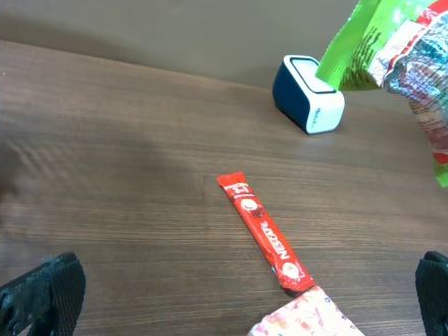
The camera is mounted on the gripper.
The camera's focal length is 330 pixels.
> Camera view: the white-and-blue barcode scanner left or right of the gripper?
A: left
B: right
B
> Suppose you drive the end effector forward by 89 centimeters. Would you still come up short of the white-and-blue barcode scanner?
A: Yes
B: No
B
